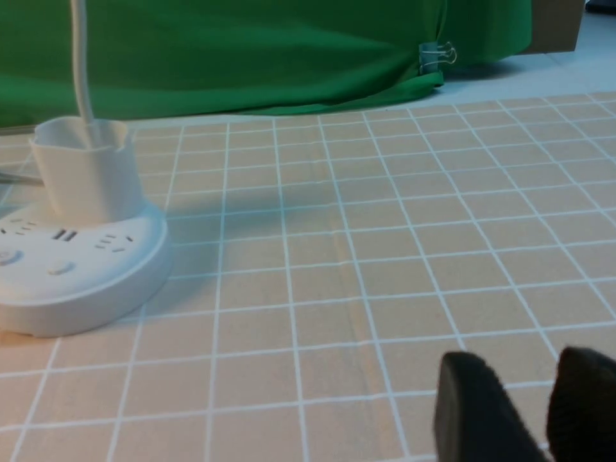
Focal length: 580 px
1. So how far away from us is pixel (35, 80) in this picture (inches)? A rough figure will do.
24 inches.
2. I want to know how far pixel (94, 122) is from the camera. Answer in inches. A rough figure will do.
16 inches.
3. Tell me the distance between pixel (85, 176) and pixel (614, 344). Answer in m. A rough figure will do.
0.34 metres.
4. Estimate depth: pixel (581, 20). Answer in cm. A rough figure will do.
76 centimetres.
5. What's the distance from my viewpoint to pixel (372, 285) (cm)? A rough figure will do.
39 centimetres.
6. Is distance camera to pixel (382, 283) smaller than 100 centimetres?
Yes.
